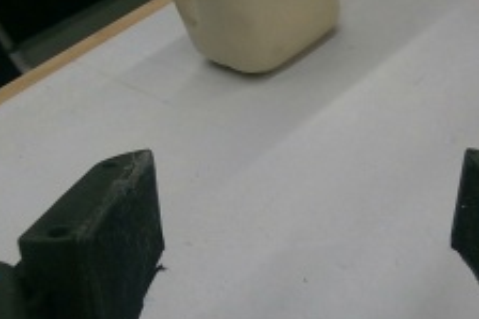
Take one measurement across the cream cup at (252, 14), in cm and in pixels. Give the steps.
Actual size ≈ 9.7 cm
Edges: (180, 14), (338, 14)
Size in the image = 338 − 180 = 158 px
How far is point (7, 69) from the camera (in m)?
1.467
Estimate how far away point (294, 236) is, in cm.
18.7
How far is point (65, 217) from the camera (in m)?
0.080
